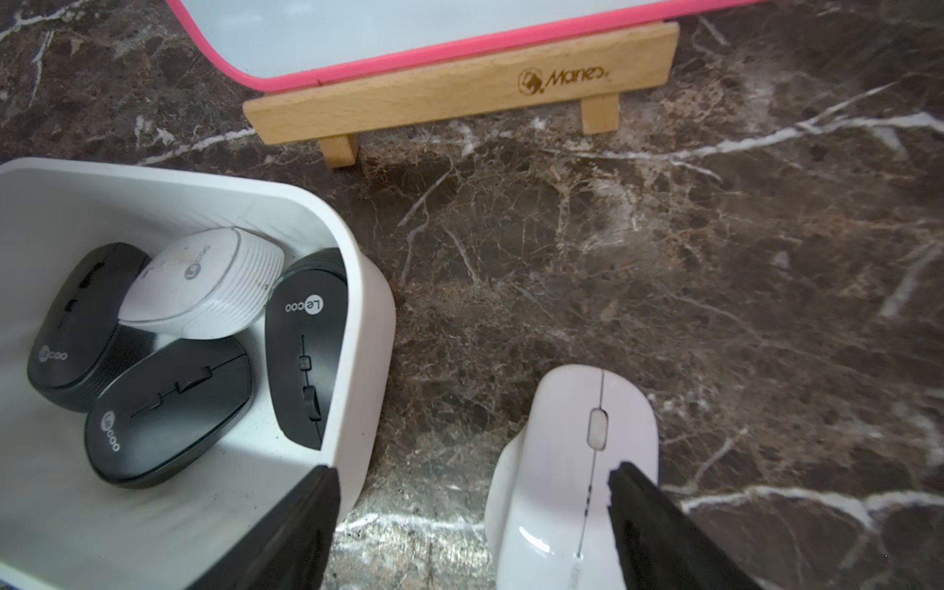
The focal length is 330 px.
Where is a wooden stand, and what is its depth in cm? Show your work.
Pixel: (459, 97)
Opposite edges: (269, 144), (669, 70)
Apparent span = √((669 - 269)² + (144 - 70)²) = 407 px
Physical span ≈ 18.9 cm
Depth = focal length × physical span / apparent span = 330 × 18.9 / 407 = 15.3 cm
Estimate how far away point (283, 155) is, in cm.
22.4
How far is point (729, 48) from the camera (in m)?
0.182
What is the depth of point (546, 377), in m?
0.156
